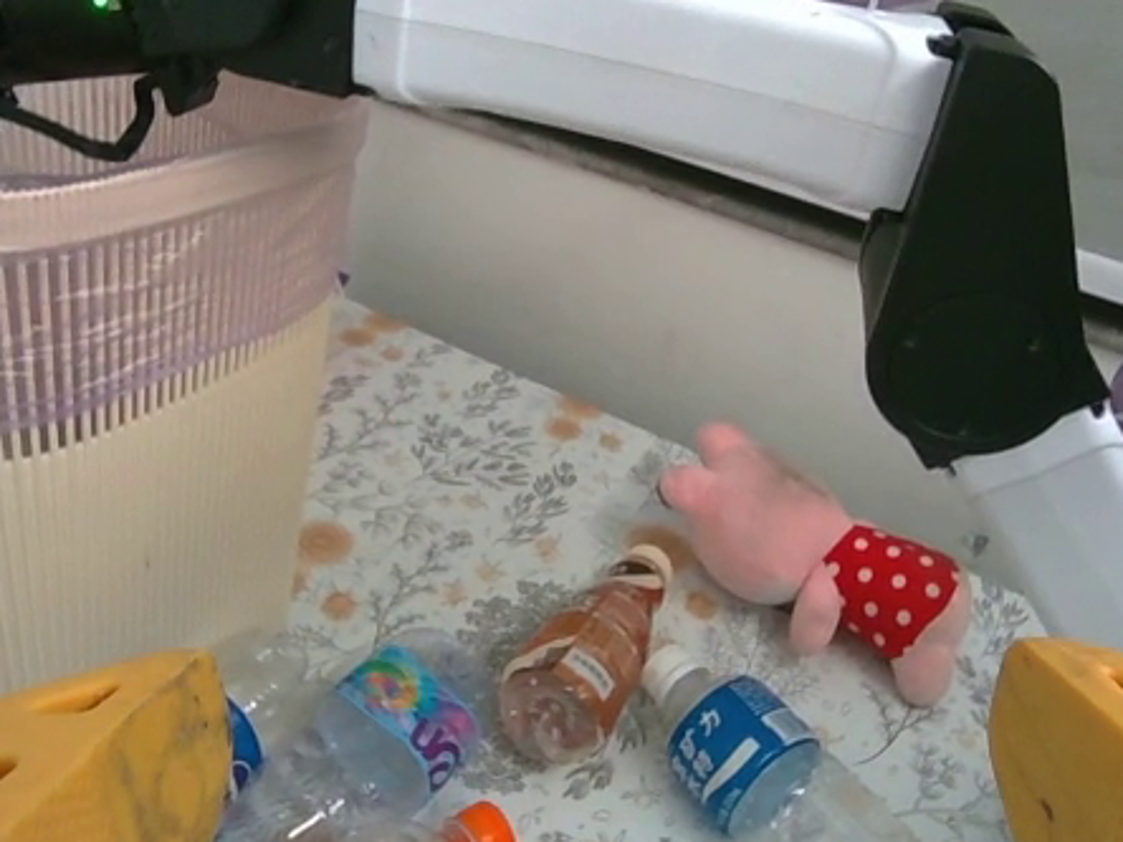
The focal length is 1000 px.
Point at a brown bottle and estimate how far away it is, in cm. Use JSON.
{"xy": [580, 661], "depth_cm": 48.3}
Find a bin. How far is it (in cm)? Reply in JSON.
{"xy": [46, 403], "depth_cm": 33.5}
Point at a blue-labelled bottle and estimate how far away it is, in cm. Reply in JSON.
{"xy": [739, 749], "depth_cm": 46.2}
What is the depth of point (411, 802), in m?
0.45
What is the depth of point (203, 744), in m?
0.09
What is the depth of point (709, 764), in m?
0.47
